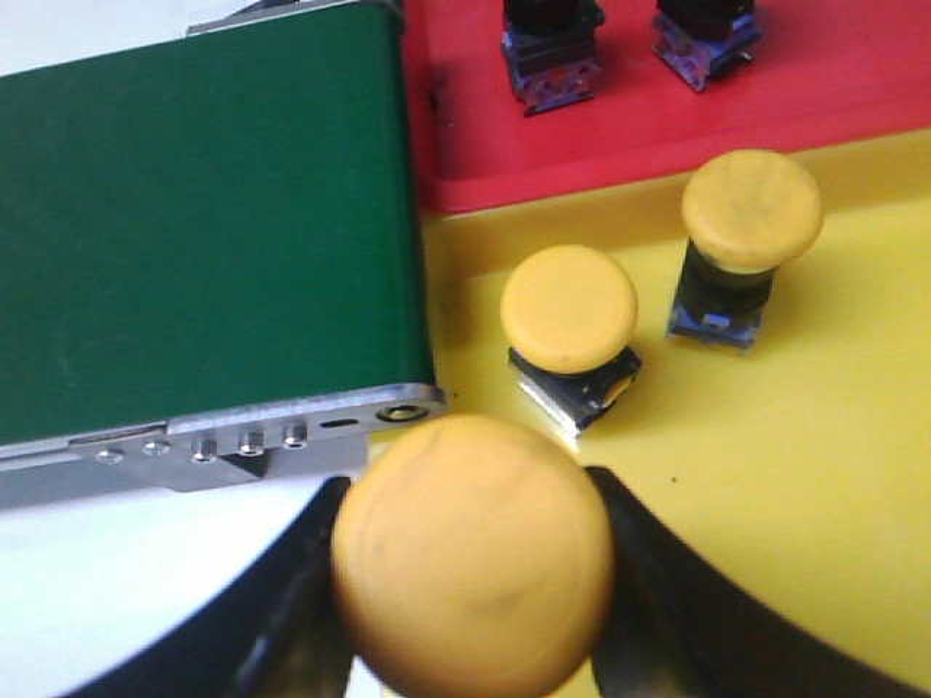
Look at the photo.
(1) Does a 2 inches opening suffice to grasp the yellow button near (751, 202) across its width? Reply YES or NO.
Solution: YES
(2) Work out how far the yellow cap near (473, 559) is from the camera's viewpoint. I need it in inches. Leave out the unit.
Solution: 3.5
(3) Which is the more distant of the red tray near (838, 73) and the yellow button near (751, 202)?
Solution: red tray
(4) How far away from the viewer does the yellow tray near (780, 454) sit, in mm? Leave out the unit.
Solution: 249
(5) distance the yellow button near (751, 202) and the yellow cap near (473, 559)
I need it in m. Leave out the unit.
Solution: 0.150
